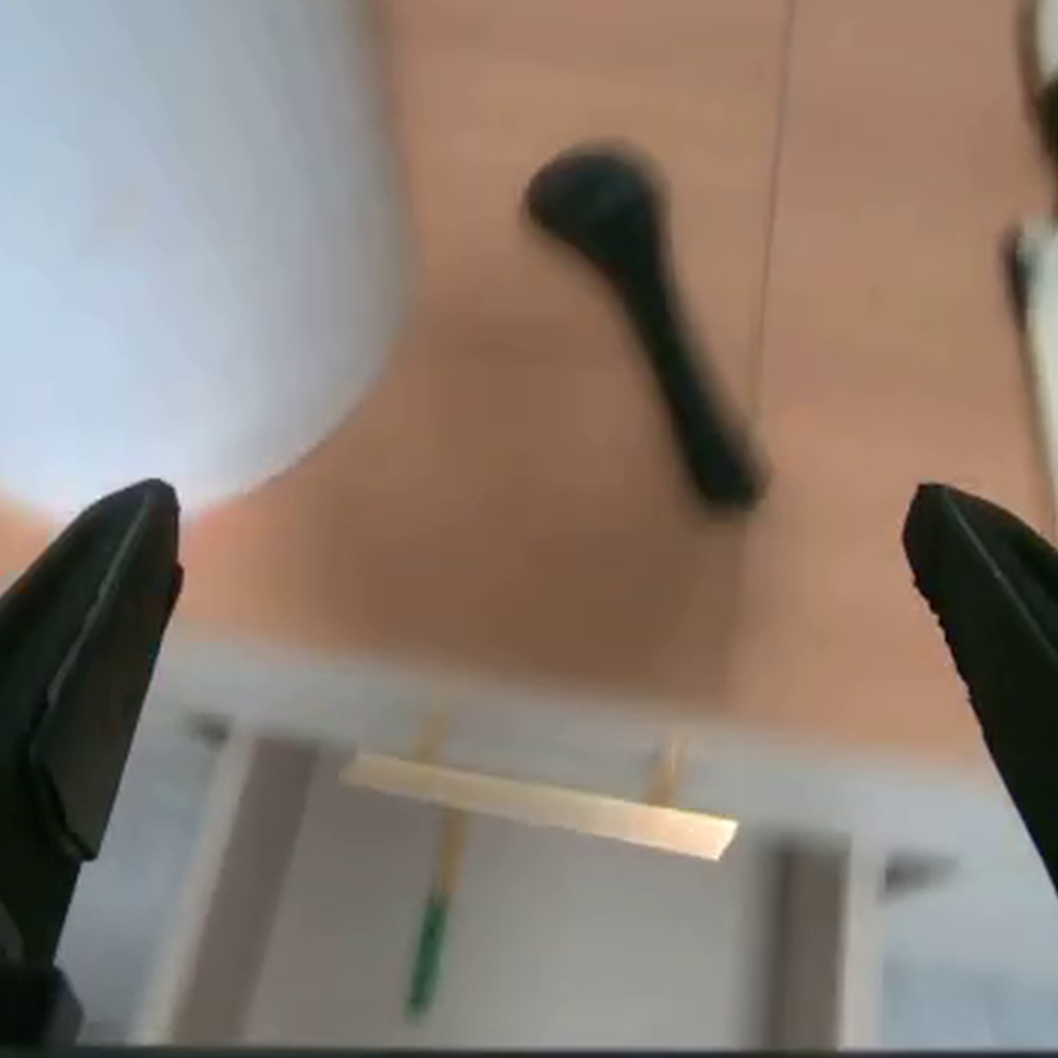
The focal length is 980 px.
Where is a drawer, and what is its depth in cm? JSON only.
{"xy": [622, 946], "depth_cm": 59.8}
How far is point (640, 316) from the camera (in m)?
0.292
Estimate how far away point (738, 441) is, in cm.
27.8
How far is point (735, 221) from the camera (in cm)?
32.0
